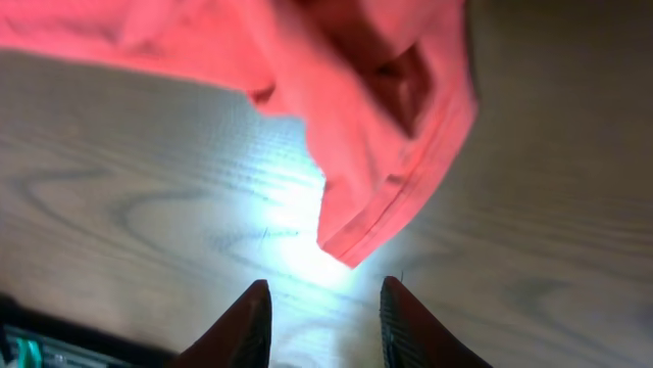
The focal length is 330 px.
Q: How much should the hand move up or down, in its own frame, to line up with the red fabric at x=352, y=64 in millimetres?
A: up: 54
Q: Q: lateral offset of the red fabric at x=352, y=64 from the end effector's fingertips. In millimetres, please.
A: right: 16
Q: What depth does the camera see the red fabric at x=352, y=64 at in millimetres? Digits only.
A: 190
